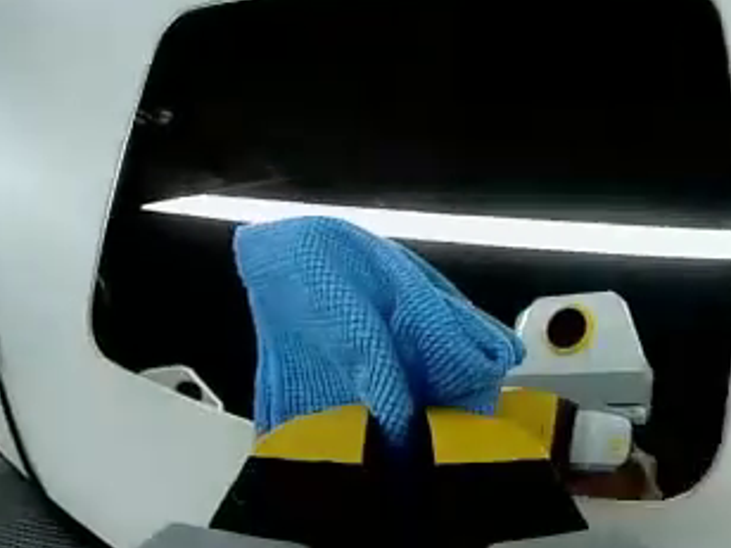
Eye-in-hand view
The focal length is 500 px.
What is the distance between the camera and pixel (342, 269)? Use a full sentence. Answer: The depth of pixel (342, 269) is 12.4 centimetres.
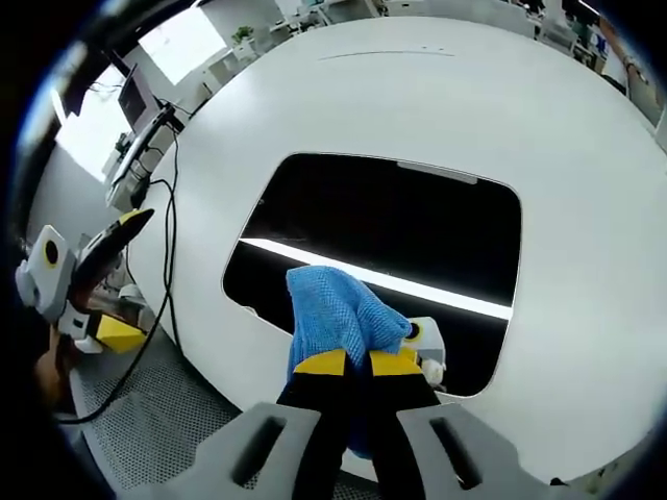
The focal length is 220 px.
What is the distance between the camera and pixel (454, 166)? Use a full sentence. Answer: The depth of pixel (454, 166) is 16.2 centimetres.
